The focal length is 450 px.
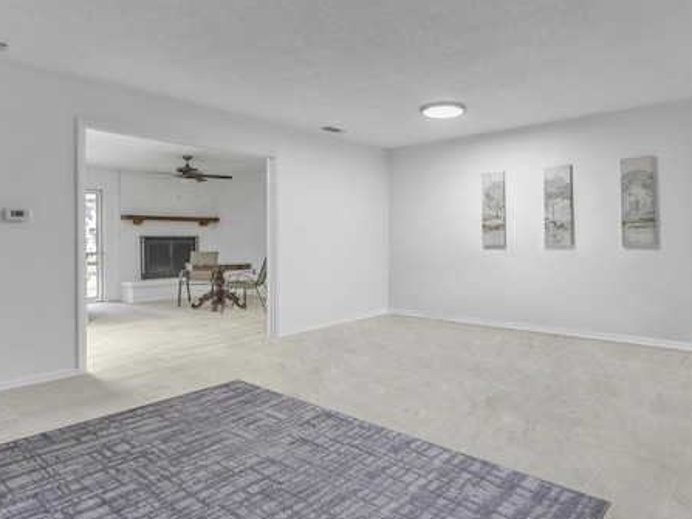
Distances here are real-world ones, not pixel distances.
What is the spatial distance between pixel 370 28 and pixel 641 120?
3.21 m

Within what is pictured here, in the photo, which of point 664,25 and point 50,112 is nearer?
point 664,25

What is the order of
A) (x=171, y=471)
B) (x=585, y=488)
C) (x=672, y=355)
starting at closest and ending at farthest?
(x=585, y=488) < (x=171, y=471) < (x=672, y=355)

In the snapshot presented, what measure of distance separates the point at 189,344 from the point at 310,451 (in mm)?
3056

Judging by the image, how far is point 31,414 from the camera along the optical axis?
323 centimetres

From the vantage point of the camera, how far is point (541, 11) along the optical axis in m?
2.47

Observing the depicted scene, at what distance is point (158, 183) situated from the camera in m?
9.63

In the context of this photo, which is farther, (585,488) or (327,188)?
(327,188)

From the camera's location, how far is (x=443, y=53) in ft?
10.3

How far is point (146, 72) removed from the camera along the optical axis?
3767mm

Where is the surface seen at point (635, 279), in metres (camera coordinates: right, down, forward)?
(3.02, 0.21, 4.38)

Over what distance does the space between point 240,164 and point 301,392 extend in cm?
601

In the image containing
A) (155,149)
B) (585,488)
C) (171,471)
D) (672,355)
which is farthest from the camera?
(155,149)

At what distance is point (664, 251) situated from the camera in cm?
417

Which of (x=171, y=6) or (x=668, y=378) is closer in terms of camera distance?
(x=171, y=6)

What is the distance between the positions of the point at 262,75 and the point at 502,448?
3223 mm

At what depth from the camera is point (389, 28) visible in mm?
2805

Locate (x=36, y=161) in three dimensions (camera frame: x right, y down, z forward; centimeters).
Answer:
(-236, -77, 384)

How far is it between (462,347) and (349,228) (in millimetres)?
2431

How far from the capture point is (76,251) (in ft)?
13.3

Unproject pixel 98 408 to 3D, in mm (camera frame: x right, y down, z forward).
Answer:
(-1605, 973, 3296)

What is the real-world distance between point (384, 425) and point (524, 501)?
102 cm

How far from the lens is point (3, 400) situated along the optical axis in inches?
139
